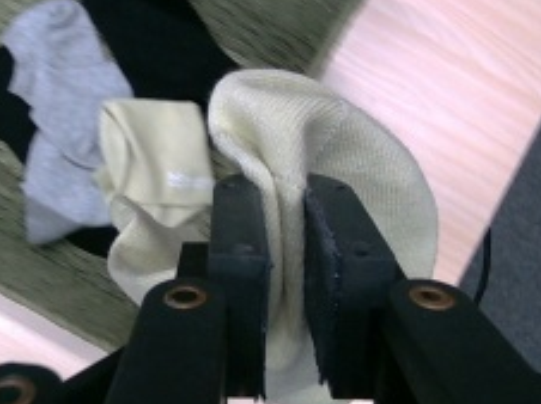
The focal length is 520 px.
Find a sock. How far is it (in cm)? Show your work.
Pixel: (173, 58)
Endpoints: (120, 67), (197, 15)
Size in pixels = sqrt((197 - 120)**2 + (67 - 15)**2) = 93 px
True size ~ 7.3 cm
Depth = focal length * true size / size in pixels = 520 * 7.3 / 93 = 40.8 cm
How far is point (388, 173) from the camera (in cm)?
13.1
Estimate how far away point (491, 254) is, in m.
1.011
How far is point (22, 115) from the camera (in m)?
0.393
